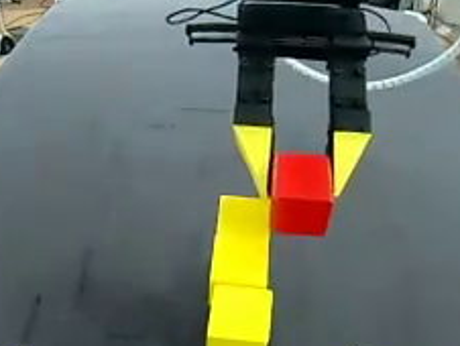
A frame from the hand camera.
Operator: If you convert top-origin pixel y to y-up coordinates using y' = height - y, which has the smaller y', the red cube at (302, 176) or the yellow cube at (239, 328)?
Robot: the yellow cube
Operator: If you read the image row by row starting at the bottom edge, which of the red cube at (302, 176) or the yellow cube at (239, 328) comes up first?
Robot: the yellow cube
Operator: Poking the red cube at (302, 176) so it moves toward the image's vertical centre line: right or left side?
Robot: right
